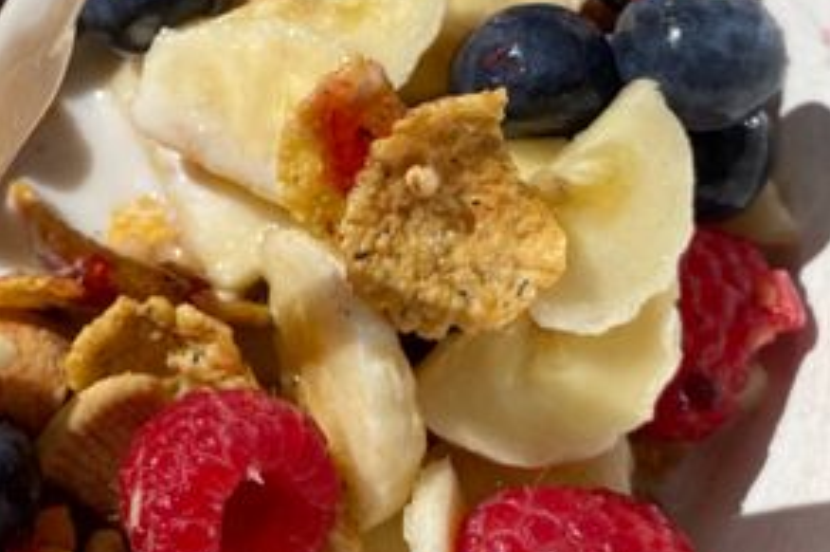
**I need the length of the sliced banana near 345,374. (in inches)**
~1.1 in

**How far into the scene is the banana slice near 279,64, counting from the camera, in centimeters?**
~31.6 cm

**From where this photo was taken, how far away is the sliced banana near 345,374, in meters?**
~0.302 m

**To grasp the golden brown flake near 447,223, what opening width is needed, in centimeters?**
~2.2 cm

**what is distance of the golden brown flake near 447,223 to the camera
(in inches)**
~11.8 in

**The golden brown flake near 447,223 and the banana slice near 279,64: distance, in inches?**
~1.1 in

